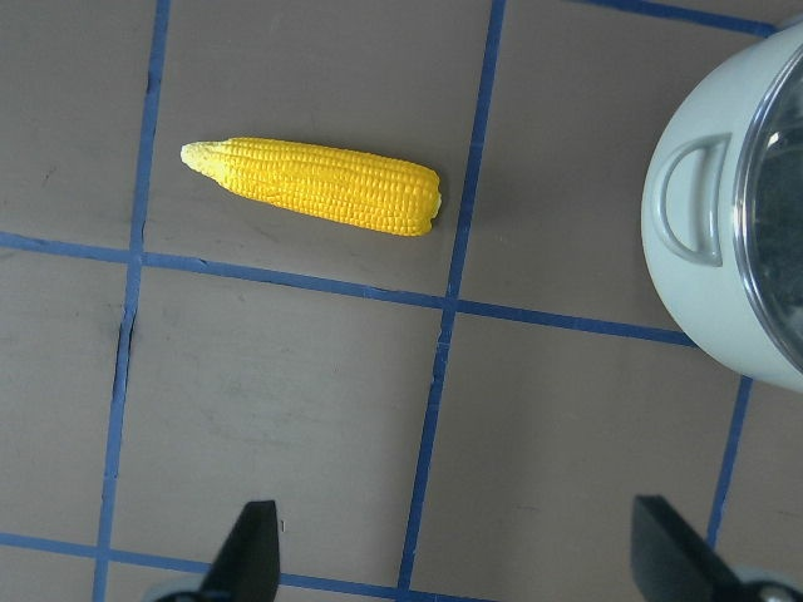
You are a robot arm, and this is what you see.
Can you tell whether the corn is broader than 2 cm? Return JSON.

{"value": true}

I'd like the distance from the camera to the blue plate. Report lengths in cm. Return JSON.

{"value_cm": null}

